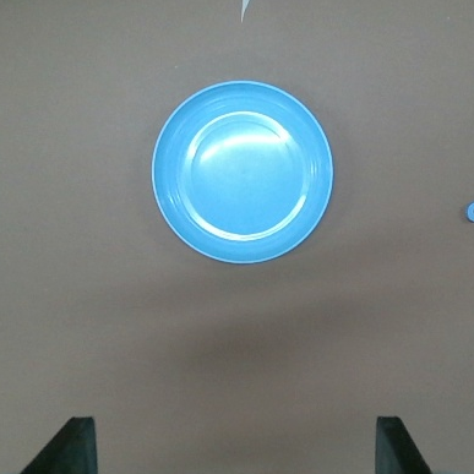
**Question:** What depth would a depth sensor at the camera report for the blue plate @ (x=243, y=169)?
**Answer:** 53.7 cm

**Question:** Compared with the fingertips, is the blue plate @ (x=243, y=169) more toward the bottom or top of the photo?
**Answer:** Top

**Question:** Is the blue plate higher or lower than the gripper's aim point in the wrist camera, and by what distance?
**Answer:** Up by 11.7 cm

